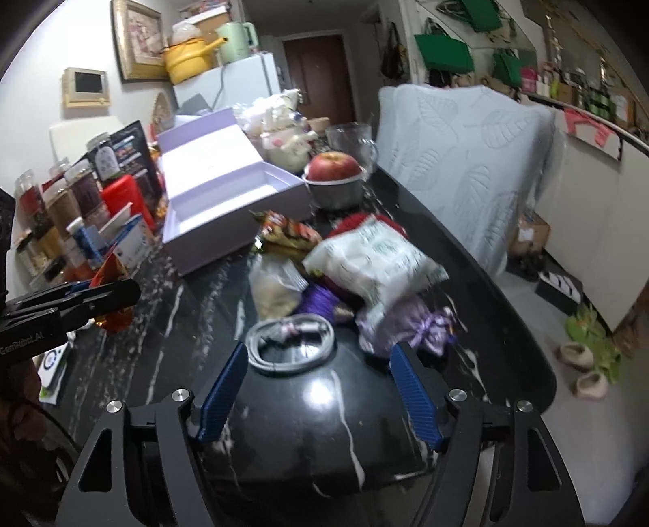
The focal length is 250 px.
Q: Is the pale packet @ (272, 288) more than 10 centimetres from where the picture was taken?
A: Yes
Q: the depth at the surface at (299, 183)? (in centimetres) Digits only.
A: 33.7
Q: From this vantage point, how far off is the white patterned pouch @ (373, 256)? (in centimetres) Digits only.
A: 17.9
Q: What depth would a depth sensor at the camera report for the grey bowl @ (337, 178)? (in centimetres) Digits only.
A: 32.4
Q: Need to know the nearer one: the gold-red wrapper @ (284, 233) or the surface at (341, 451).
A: surface at (341, 451)
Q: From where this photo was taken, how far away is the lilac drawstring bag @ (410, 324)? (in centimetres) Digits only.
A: 16.2
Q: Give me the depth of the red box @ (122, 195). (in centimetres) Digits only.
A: 37.1
